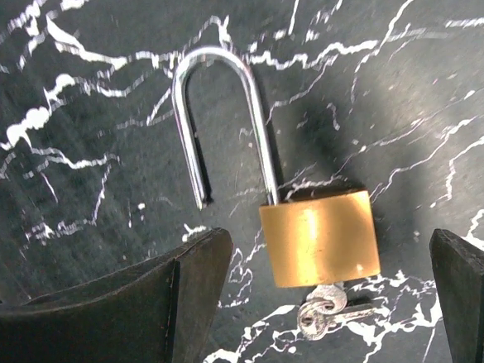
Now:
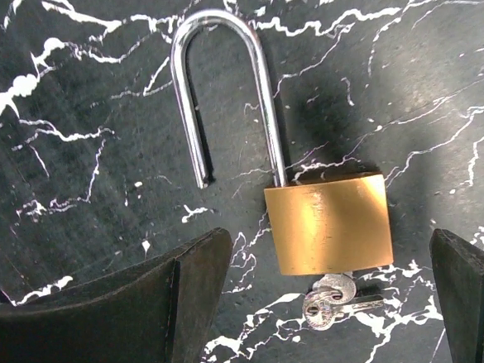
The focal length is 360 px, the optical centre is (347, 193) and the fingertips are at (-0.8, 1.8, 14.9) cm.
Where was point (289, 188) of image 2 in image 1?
[281, 205]
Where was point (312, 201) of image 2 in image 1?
[303, 217]
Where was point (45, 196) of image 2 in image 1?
[54, 219]
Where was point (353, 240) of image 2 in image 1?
[342, 253]
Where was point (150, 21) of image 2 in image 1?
[153, 58]
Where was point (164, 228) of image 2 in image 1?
[165, 247]
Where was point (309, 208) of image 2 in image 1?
[300, 223]
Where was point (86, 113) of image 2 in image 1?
[93, 142]
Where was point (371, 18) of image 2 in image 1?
[352, 52]
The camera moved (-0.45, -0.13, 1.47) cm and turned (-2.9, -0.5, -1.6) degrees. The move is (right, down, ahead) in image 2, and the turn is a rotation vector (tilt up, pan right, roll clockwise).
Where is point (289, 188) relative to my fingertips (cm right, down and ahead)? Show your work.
Same point in image 1: (281, 205)
Lens distortion: small
With the camera's turn undone = (281, 205) rotated by (2.9, 0.5, 1.6) degrees = (284, 185)
Shift in x = 284 - 289 = -5 px, too small to triangulate
Depth by eye ≈ 16.6 cm
Right of the camera = (x - centre x) * depth / focal length = (289 - 347) * 16.6 / 360 = -2.7 cm
Down from the camera = (y - centre y) * depth / focal length = (188 - 193) * 16.6 / 360 = -0.2 cm
Offset = (right, down, depth) - fingertips = (-2.7, -0.2, 16.6) - (-0.8, 1.8, 14.9) = (-1.9, -2.0, 1.7) cm
If I closed now, would that point be between the fingertips? no
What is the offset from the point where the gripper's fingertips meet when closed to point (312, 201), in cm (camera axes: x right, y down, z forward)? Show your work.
Same point in image 1: (303, 217)
Lens distortion: small
With the camera's turn undone = (303, 217) rotated by (2.9, 0.5, 1.6) degrees = (306, 198)
Shift in x = 306 - 312 = -6 px, too small to triangulate
Depth by eye ≈ 16.8 cm
Right of the camera = (x - centre x) * depth / focal length = (312 - 347) * 16.8 / 360 = -1.6 cm
Down from the camera = (y - centre y) * depth / focal length = (201 - 193) * 16.8 / 360 = 0.4 cm
Offset = (right, down, depth) - fingertips = (-1.6, 0.4, 16.8) - (-0.8, 1.8, 14.9) = (-0.8, -1.4, 1.9) cm
If I closed now, would that point be between the fingertips? no
